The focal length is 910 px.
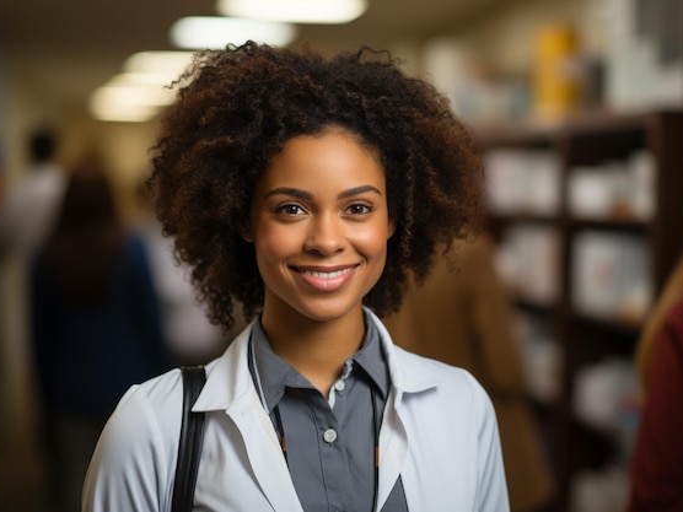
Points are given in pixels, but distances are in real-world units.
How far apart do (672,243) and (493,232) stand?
1935mm

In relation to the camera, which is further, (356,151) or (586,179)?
(586,179)

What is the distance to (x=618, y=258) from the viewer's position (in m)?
3.38

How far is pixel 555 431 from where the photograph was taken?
3909 mm

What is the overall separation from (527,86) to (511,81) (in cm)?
45

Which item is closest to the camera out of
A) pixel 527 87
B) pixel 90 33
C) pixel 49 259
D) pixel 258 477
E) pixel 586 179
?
pixel 258 477

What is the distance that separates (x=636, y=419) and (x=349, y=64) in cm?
244

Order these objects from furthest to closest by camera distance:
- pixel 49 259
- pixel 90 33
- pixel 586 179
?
pixel 90 33 → pixel 586 179 → pixel 49 259

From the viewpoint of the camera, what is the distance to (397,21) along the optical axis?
6731 mm

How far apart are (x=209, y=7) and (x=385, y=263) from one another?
4.98 m

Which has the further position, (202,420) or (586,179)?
(586,179)

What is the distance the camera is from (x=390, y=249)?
3.96 feet

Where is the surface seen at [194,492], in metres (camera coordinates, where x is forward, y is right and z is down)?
(1.03, -0.17, 0.27)

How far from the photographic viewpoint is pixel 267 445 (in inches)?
40.6

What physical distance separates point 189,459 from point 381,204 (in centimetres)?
37

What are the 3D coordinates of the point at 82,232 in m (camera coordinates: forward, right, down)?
(2.93, -0.83, -0.08)

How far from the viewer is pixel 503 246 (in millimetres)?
4786

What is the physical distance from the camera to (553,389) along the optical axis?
3916 mm

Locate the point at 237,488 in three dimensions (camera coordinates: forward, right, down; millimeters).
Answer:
(1011, -116, 259)

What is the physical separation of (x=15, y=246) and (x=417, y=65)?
3.56 m

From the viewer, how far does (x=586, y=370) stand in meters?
3.72

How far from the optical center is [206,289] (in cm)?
121

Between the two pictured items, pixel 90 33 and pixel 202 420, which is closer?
pixel 202 420
